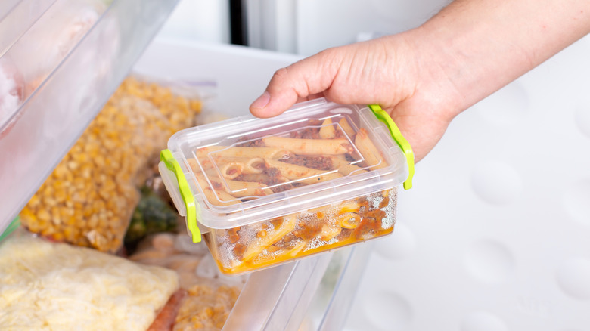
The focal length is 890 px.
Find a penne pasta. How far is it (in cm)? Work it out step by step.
Pixel: (310, 145)
Edge pixels: (262, 140), (352, 148)
Apparent size = √((352 - 262)² + (148 - 140)²) = 90 px
True size ≈ 5.8 cm
Distance from the camera = focal length · true size / apparent size = 890 · 5.8 / 90 = 57.4 cm
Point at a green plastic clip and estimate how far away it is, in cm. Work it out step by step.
Pixel: (183, 193)
Edge pixels: (167, 150), (200, 242)
Apparent size = √((200 - 167)² + (242 - 150)²) = 98 px
True size ≈ 5.8 cm
Distance from the camera = focal length · true size / apparent size = 890 · 5.8 / 98 = 52.7 cm
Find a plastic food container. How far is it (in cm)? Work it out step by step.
Pixel: (288, 183)
Edge pixels: (172, 199), (413, 162)
Apparent size = √((413 - 172)² + (199 - 162)²) = 244 px
True size ≈ 15.1 cm
Distance from the camera = focal length · true size / apparent size = 890 · 15.1 / 244 = 55.1 cm
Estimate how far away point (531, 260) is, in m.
0.744
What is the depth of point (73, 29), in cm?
52.6
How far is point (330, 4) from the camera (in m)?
0.766
